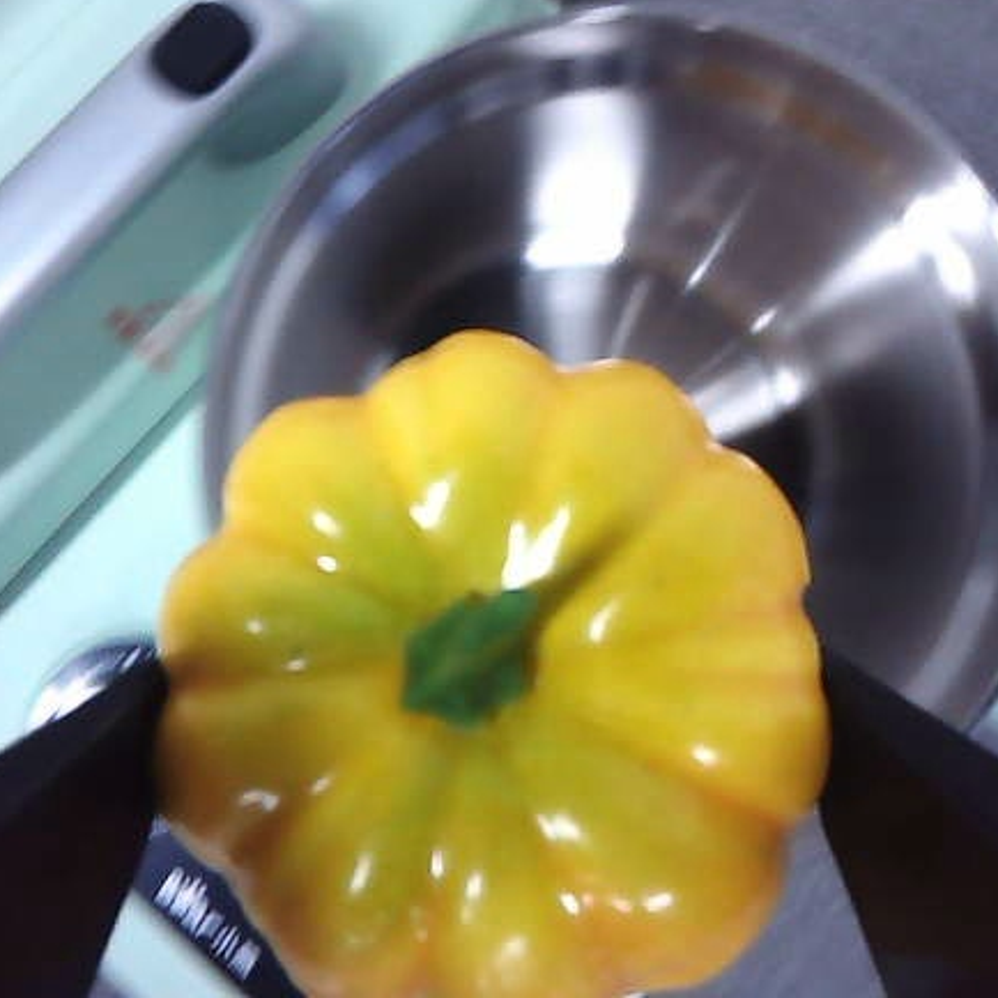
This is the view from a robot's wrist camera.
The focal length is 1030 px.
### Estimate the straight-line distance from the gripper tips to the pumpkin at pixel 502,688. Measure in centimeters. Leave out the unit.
1.5

